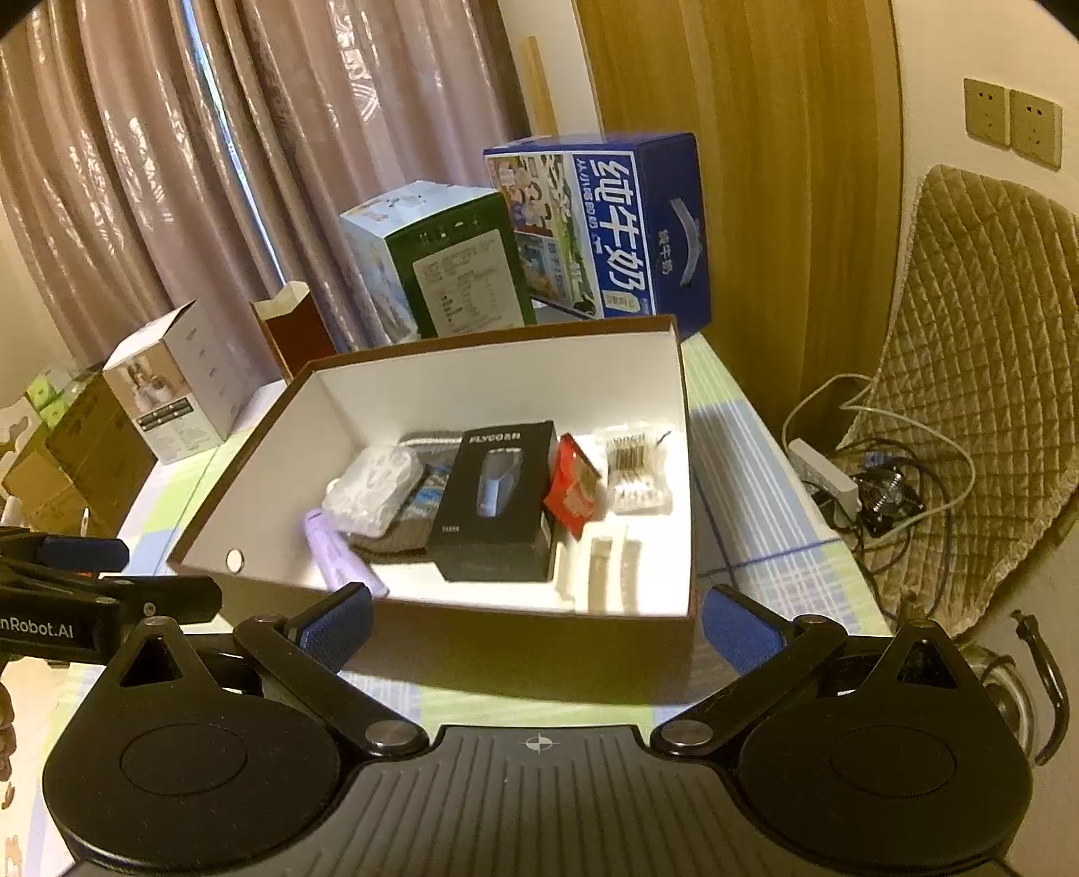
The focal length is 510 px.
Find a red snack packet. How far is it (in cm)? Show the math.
Location: (571, 500)
Edge pixels: (552, 480), (596, 492)
Size in pixels = √((596 - 552)² + (492 - 480)²) = 46 px
Real size ≈ 3.3 cm
Distance from the camera = focal length · real size / size in pixels = 510 · 3.3 / 46 = 36.6 cm
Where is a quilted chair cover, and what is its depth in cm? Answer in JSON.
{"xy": [957, 312], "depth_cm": 49.2}
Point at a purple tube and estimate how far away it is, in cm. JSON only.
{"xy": [338, 564], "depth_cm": 38.1}
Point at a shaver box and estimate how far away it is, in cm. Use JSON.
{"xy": [492, 522], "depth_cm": 34.4}
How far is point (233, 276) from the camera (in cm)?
124.6
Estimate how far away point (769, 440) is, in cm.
40.4
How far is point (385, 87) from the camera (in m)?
0.997
